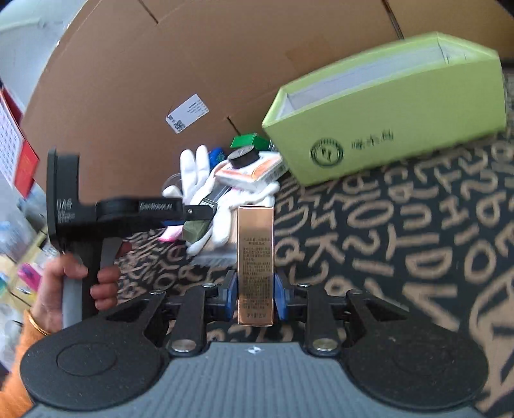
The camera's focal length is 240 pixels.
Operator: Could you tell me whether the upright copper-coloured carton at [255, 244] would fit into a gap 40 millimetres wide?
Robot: yes
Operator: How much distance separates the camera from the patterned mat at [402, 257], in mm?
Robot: 144 millimetres
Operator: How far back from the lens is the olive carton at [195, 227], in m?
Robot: 0.260 metres
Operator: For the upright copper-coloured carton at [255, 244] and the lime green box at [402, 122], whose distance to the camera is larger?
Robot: the lime green box
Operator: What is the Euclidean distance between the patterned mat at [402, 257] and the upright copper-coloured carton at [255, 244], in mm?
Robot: 106 millimetres
